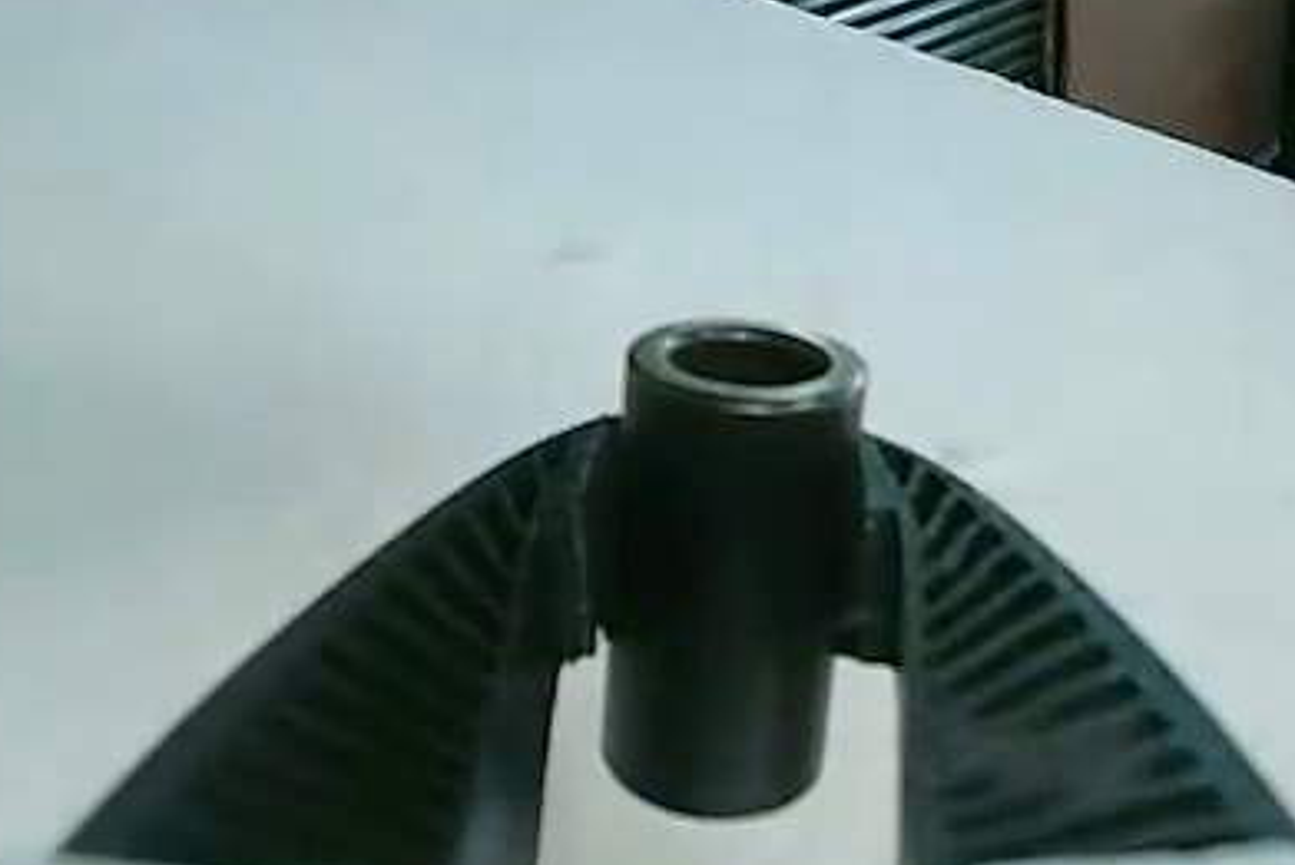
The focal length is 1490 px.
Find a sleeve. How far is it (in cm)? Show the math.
Pixel: (736, 558)
Edge pixels: (704, 817), (742, 322)
Span in the image = √((742 - 704)² + (817 - 322)²) = 496 px
Actual span ≈ 4.2 cm
Depth = focal length · actual span / span in the image = 1490 · 4.2 / 496 = 12.6 cm
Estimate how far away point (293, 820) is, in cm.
8.4
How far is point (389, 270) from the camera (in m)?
0.420
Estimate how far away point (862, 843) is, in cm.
25.7
